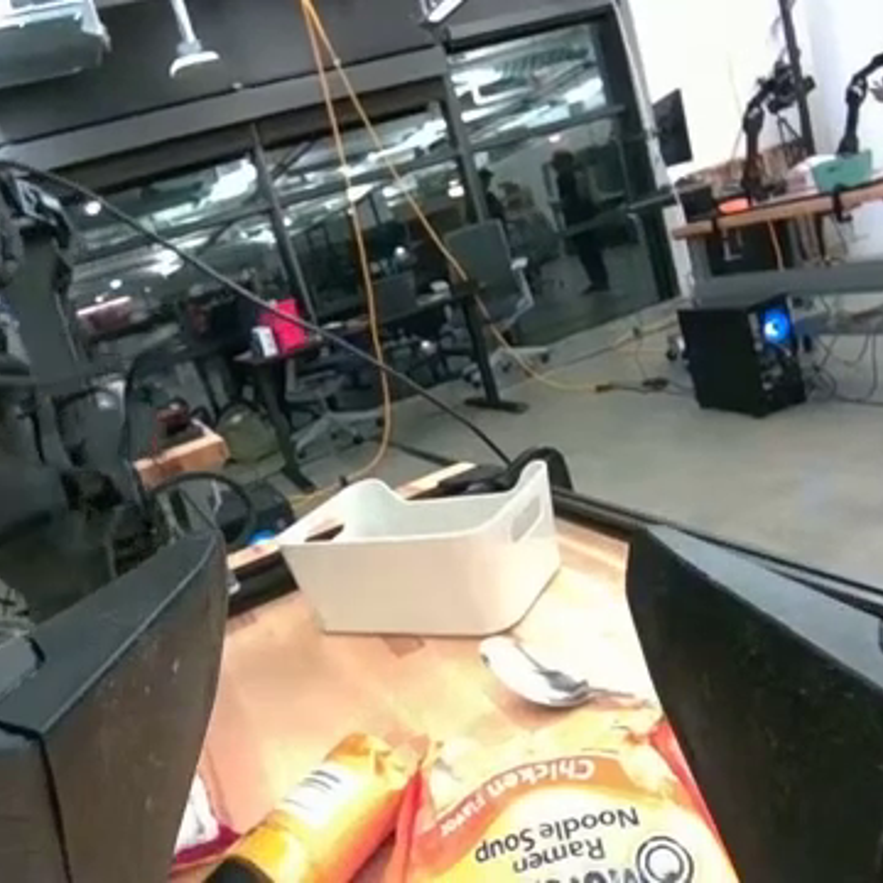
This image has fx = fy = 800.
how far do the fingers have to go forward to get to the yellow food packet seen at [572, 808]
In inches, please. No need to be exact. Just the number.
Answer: 6
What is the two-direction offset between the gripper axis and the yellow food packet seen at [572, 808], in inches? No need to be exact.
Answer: right by 3; down by 8
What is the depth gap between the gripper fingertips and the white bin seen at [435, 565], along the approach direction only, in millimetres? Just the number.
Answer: 384
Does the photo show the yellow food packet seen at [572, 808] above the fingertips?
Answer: no
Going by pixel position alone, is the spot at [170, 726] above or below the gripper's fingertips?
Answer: below
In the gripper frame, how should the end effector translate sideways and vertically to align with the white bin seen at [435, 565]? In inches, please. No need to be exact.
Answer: right by 1; down by 9
